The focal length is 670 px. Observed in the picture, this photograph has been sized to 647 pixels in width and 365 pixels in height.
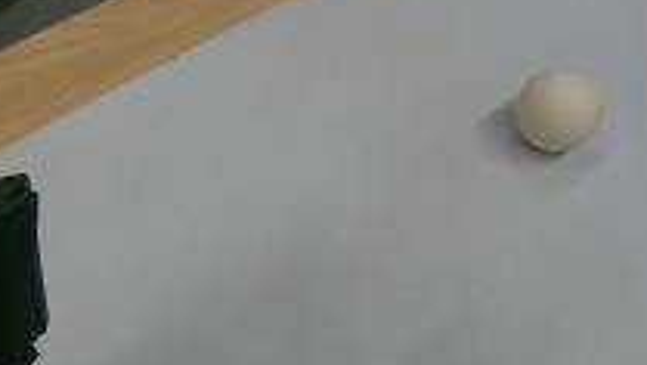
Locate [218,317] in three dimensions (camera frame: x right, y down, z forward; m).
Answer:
(-0.044, 0.057, 0.282)

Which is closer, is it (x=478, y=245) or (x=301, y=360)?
(x=301, y=360)

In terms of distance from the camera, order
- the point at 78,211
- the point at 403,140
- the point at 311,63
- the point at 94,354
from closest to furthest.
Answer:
1. the point at 94,354
2. the point at 78,211
3. the point at 403,140
4. the point at 311,63

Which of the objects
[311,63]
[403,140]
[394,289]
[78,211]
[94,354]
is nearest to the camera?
[94,354]

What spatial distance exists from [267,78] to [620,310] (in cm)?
20.9

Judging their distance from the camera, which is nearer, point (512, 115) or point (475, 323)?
point (475, 323)

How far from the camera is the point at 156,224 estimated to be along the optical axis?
31.0cm

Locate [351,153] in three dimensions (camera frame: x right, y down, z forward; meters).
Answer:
(0.014, -0.015, 0.338)

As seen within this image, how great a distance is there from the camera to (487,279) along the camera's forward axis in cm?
29.5

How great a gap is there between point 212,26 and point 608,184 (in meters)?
0.253

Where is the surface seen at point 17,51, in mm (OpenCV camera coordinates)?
(-190, -81, 411)

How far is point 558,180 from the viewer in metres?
0.329

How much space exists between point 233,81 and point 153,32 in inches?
3.56

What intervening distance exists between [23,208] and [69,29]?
0.377 meters

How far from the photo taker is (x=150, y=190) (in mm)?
321

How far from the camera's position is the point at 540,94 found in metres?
0.319

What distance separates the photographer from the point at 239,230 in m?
0.308

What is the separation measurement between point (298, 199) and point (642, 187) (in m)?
0.167

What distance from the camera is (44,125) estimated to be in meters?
0.375

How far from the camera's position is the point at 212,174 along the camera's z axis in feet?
1.076

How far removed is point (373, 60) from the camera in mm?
379

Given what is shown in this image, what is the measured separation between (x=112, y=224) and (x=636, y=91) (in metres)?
0.283

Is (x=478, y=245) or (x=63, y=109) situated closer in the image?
(x=478, y=245)
